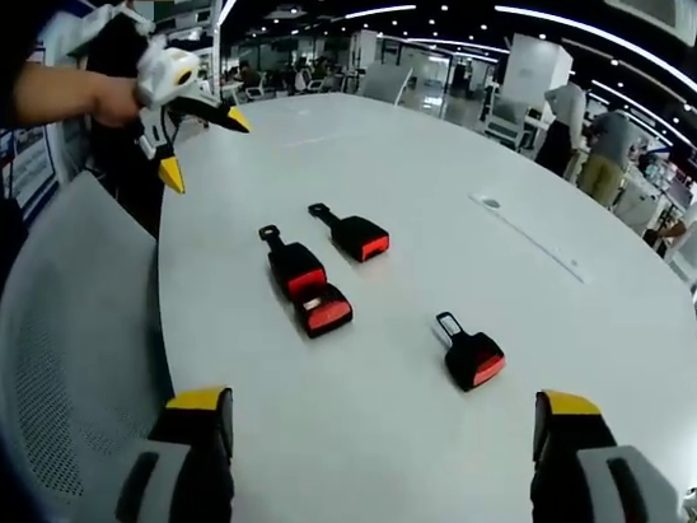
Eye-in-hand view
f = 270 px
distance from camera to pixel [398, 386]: 8.9 in
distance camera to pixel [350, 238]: 13.8 in
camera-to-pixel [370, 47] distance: 180.8 in
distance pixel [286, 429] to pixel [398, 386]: 4.3 in
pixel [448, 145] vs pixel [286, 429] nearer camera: pixel [286, 429]
